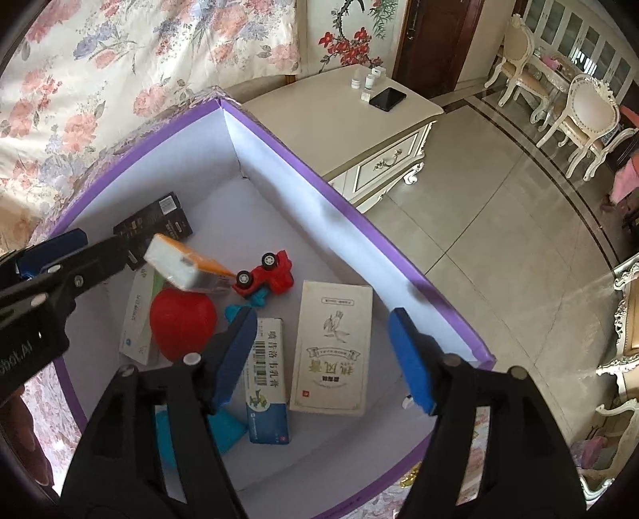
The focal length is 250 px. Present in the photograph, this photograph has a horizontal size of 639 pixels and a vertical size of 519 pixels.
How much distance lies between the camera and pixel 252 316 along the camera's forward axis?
4.25 inches

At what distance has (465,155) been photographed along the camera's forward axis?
1284 mm

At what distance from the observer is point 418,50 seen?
101.7cm

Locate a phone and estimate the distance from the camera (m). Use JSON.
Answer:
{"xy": [387, 98], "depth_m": 0.726}

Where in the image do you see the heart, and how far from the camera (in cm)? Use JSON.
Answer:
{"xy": [182, 324], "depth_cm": 16.6}

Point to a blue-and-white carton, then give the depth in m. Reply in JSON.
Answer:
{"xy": [267, 378], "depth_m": 0.171}

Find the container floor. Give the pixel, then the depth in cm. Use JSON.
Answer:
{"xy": [307, 434], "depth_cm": 16.9}

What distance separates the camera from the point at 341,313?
6.68 inches

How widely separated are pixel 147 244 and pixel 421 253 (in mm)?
1009

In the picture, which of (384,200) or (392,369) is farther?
(384,200)

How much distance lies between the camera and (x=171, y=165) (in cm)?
20.0

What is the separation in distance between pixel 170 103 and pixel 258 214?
58.9 cm

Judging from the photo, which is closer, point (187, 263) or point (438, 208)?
point (187, 263)

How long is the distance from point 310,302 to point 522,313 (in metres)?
1.26

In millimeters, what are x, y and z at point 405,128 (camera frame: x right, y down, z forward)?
(256, -375, 674)

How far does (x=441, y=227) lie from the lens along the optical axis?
1.06 meters

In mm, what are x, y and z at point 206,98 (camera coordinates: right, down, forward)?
(-227, -291, 374)

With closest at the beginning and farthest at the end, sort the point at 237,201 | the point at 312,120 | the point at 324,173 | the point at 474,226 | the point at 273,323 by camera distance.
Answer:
the point at 273,323 < the point at 237,201 < the point at 324,173 < the point at 312,120 < the point at 474,226

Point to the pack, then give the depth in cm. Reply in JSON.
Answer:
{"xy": [185, 268], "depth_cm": 15.3}

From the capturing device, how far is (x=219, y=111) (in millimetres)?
194

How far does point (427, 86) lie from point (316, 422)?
77.26 inches

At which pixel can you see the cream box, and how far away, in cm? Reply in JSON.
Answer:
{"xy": [330, 346], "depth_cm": 16.0}

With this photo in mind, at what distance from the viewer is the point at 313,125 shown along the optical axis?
664 millimetres
